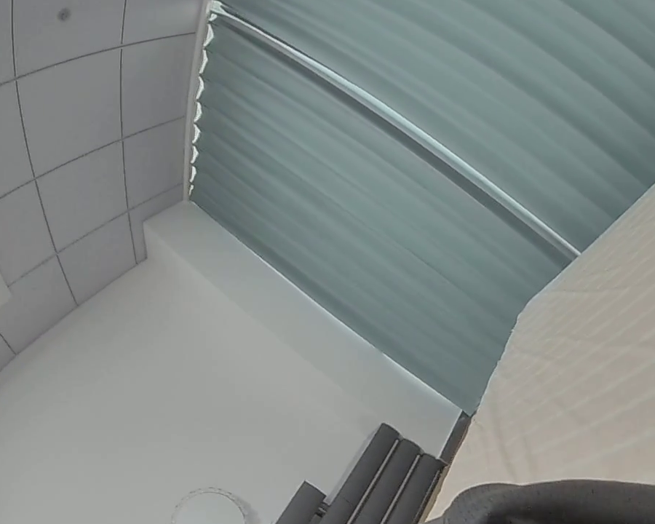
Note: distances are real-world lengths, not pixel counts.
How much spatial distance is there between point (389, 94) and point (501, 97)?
56.2 cm

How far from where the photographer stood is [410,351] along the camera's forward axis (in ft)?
8.557

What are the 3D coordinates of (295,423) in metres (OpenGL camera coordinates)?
(-0.267, -1.130, -2.607)

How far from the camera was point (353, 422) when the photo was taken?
263.3 centimetres

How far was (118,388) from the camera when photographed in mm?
2559

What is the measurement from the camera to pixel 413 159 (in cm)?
190.9

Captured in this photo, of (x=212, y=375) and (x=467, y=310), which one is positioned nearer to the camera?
(x=467, y=310)

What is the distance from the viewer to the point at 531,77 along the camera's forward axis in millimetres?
1367

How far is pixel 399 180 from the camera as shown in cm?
201.7

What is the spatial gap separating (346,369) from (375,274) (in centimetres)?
73.9

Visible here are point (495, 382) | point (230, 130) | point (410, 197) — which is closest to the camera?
point (495, 382)

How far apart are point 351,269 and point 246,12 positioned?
1.719 metres

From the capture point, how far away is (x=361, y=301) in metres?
2.659

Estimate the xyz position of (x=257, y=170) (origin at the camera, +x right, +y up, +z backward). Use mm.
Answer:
(-489, 619, -2667)

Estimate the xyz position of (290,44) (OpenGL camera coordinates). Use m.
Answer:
(-0.255, 1.193, -2.045)

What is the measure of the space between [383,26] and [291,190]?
46.51 inches

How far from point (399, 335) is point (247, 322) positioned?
1106 millimetres

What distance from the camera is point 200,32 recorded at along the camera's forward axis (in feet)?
7.710

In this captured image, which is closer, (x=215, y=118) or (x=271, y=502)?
(x=271, y=502)

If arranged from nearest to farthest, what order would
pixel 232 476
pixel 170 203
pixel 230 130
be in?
1. pixel 232 476
2. pixel 230 130
3. pixel 170 203

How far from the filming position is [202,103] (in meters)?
2.713

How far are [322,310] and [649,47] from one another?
8.431ft
